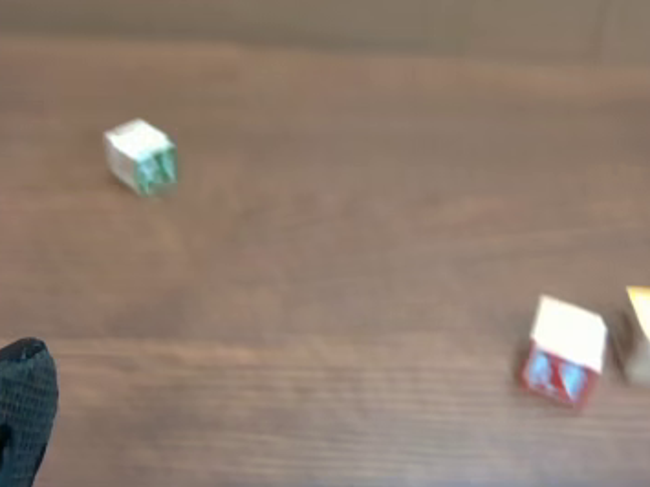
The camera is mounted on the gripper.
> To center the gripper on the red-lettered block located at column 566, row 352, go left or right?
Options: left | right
right
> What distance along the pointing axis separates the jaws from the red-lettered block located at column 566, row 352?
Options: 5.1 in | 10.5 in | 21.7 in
5.1 in
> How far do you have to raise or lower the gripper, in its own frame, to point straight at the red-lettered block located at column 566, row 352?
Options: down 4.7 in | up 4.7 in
down 4.7 in
